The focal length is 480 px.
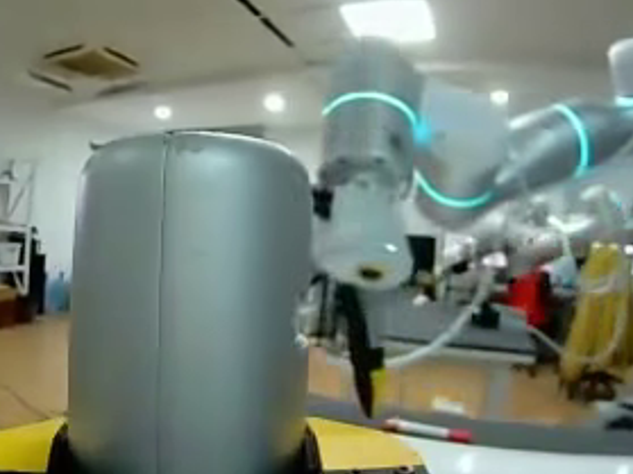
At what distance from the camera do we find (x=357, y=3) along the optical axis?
9.777 ft

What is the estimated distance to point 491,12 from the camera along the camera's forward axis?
2.962 meters

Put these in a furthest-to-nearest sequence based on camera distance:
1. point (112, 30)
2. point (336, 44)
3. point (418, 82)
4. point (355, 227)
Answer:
1. point (336, 44)
2. point (112, 30)
3. point (418, 82)
4. point (355, 227)

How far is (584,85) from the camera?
12.337 ft

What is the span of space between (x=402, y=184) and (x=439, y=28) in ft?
10.803

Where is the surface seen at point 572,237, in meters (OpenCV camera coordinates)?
(0.845, 0.008, 1.406)

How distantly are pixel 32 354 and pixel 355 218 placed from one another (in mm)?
3614

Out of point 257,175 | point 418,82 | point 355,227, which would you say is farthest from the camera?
point 418,82

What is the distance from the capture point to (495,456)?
1.986ft

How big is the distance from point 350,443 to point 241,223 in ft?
0.166

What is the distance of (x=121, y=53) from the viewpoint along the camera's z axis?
3693mm

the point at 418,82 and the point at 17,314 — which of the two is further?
the point at 17,314

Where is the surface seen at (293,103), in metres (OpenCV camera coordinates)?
(-0.205, -1.398, 4.926)

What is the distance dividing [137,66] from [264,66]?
119.4cm

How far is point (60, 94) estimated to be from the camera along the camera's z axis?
4580 millimetres

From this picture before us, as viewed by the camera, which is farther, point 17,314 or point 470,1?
point 17,314

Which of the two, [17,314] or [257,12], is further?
[17,314]

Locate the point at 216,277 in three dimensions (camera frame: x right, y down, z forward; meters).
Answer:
(-0.016, 0.007, 0.075)

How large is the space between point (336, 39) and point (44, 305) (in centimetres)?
396.3

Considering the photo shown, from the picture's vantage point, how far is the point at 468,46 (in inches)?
138.52

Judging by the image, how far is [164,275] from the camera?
7.3cm

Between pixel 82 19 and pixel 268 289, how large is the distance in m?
3.715

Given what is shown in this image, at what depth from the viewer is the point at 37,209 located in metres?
4.589
